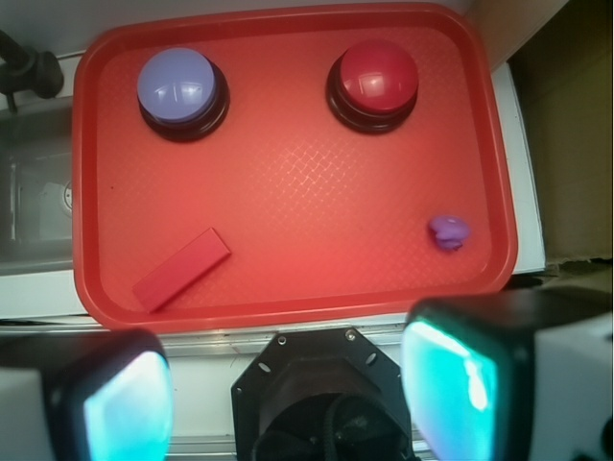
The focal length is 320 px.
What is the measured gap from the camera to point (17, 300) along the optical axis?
30.0 centimetres

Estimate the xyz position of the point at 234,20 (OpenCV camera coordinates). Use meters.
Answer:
(-0.058, -0.216, 0.308)

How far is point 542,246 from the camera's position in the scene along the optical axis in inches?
12.13

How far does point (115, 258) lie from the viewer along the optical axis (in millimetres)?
302

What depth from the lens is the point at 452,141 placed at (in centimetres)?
31.3

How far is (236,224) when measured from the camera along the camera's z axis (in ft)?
1.006

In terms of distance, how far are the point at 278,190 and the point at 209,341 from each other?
15.9 cm

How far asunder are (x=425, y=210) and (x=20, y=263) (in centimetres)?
41.3

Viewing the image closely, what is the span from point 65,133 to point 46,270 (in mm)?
142

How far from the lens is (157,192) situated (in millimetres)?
308

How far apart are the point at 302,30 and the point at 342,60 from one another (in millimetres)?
66

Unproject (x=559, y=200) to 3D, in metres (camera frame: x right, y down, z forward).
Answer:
(0.264, -0.034, 0.291)

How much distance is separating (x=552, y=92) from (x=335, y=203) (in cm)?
24.1

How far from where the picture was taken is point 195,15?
310 mm

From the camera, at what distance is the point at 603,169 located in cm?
24.2

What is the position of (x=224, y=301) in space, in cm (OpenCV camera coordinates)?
(-6.4, 6.3, 30.1)

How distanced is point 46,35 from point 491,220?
0.498 metres

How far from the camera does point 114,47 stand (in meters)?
0.312
